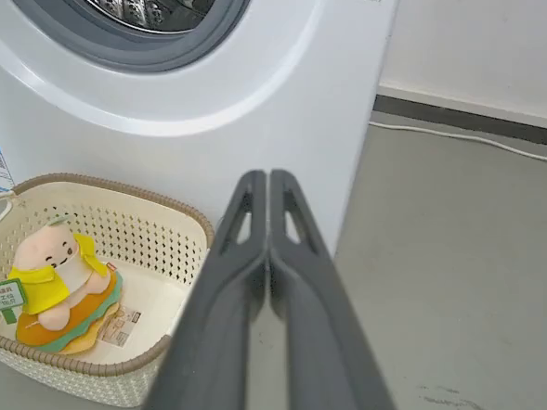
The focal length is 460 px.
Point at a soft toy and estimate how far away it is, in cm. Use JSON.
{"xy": [71, 283], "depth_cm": 55.3}
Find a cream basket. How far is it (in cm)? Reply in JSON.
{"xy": [149, 232], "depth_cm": 65.3}
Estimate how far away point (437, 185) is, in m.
0.895
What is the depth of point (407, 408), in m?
0.566
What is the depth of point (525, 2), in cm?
84.5
